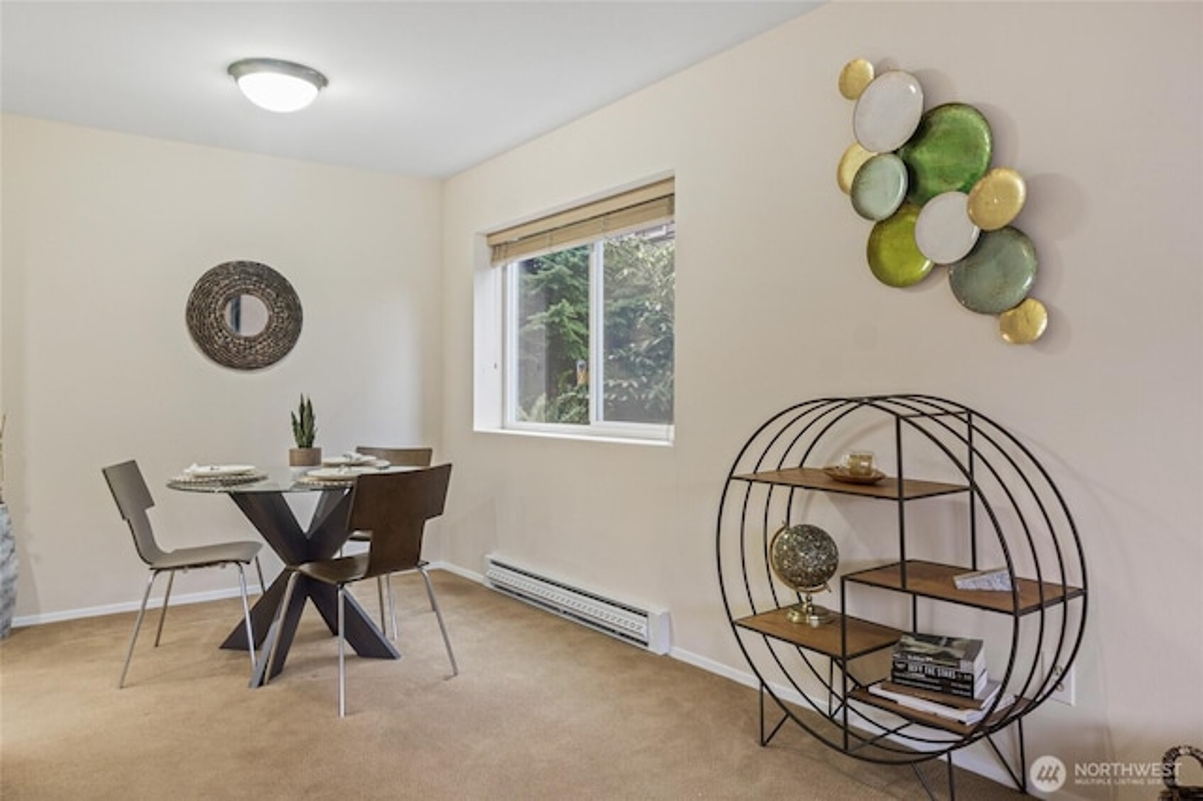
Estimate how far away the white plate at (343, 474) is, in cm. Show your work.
Opposite edges: (305, 474), (374, 472)
Actual size ~ 25.6 cm
Apparent size = sqrt((374 - 305)**2 + (474 - 472)**2) = 69 px
Focal length ~ 790 px
Distance from the camera = focal length * actual size / apparent size = 790 * 25.6 / 69 = 293.1 cm
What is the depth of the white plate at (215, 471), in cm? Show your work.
Opposite edges: (183, 470), (256, 470)
Actual size ~ 27.8 cm
Apparent size = 256 - 183 = 73 px
Distance from the camera = focal length * actual size / apparent size = 790 * 27.8 / 73 = 300.8 cm
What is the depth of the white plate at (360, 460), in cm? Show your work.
Opposite edges: (321, 460), (389, 461)
Actual size ~ 28.3 cm
Apparent size = sqrt((389 - 321)**2 + (461 - 460)**2) = 68 px
Distance from the camera = focal length * actual size / apparent size = 790 * 28.3 / 68 = 328.8 cm
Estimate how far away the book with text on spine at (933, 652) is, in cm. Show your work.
Opposite edges: (893, 650), (985, 660)
Actual size ~ 23.5 cm
Apparent size = sqrt((985 - 893)**2 + (660 - 650)**2) = 93 px
Distance from the camera = focal length * actual size / apparent size = 790 * 23.5 / 93 = 199.6 cm
